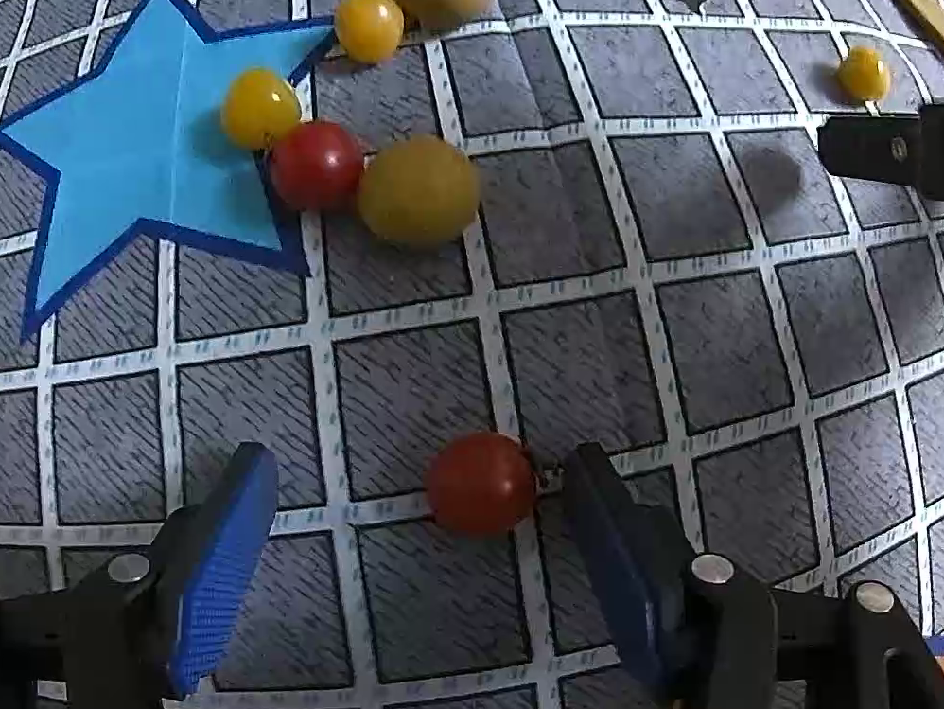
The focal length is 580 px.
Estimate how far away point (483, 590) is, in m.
0.116
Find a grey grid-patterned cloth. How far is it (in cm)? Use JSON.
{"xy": [849, 380], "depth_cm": 12.6}
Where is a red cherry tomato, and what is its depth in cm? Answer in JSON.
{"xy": [482, 482], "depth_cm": 10.7}
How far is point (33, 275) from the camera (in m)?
0.143
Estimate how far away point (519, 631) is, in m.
0.112
